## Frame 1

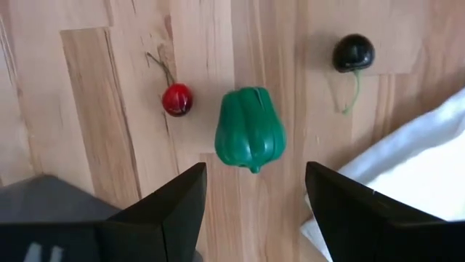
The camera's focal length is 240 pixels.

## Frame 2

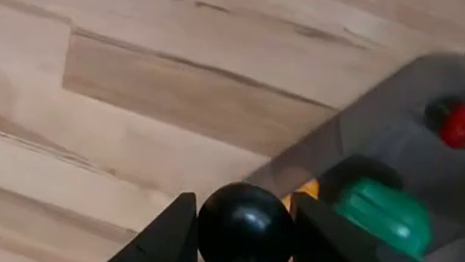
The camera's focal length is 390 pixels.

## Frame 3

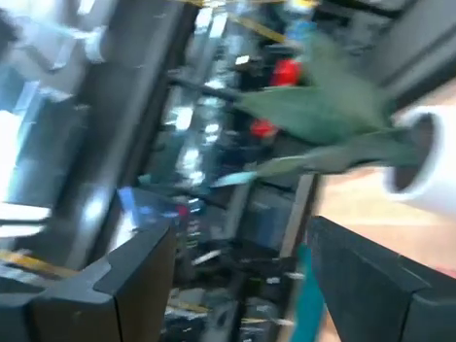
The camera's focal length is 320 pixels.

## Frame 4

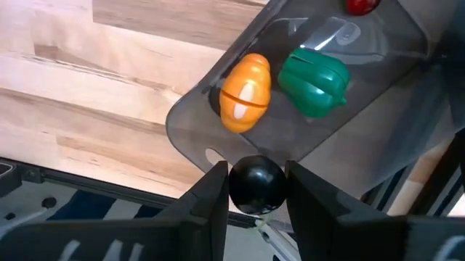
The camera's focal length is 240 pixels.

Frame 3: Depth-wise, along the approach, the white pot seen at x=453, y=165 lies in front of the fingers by 14.6 centimeters.
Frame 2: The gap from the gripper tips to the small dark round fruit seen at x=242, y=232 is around 1.8 centimeters.
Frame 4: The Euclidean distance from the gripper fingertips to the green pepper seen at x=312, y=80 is 9.9 centimeters.
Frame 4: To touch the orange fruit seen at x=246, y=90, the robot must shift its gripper 0.3 centimeters left, 1.9 centimeters up and 9.6 centimeters forward.
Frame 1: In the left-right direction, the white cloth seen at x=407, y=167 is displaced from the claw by 11.1 centimeters right.
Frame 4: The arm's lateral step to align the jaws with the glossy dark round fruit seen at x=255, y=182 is 0.3 centimeters left.
